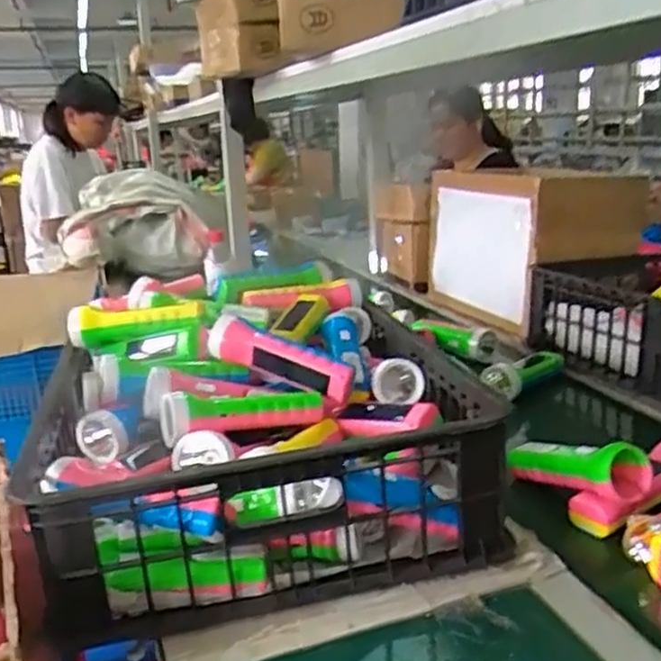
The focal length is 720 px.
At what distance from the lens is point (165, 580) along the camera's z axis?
1.835 ft

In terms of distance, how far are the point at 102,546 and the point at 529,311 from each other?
0.80 metres

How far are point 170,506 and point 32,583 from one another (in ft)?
0.84

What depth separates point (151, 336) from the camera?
0.87 metres

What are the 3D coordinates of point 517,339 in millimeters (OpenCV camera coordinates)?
(319, 15, 1248)

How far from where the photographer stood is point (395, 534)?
2.120 feet

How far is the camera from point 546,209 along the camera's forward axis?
1.15 metres

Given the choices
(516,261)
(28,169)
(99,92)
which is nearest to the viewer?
(516,261)

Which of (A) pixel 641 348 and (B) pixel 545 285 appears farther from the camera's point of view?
(B) pixel 545 285

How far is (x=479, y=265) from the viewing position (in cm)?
138.0

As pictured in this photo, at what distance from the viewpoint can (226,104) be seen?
4.892 ft

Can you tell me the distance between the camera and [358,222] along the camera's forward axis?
2.63 metres

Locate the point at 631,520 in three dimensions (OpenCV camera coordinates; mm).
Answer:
(261, 166, 634)

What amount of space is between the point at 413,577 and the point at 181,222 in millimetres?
1411

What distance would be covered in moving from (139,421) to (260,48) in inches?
30.22

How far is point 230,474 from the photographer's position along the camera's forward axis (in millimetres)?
531

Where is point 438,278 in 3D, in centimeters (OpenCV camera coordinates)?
(21.6, -10.4, 146.2)

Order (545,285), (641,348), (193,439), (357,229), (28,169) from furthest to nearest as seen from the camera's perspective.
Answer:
(357,229) > (28,169) > (545,285) > (641,348) > (193,439)

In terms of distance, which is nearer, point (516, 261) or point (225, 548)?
point (225, 548)

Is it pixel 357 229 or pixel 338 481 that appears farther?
pixel 357 229

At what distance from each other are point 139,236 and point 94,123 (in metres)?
0.55

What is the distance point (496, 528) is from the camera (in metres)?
0.61

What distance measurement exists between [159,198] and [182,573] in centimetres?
140.3
